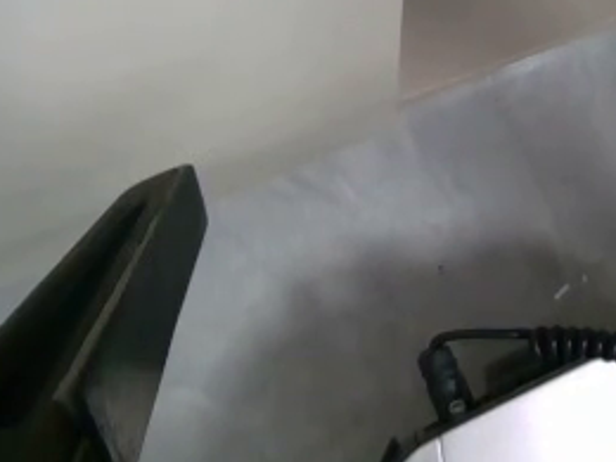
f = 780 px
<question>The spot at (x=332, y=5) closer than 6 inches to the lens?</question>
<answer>no</answer>
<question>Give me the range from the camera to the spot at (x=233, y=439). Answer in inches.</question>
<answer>Estimated at 28.3 inches.</answer>
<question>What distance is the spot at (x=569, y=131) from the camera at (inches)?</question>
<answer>The spot at (x=569, y=131) sits about 28.5 inches away.</answer>
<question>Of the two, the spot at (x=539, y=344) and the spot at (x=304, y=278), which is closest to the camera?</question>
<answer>It's the spot at (x=539, y=344).</answer>
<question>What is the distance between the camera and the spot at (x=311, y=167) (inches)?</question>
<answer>About 29.3 inches from the camera.</answer>
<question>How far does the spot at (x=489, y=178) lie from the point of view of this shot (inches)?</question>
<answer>The spot at (x=489, y=178) sits about 28.6 inches away.</answer>
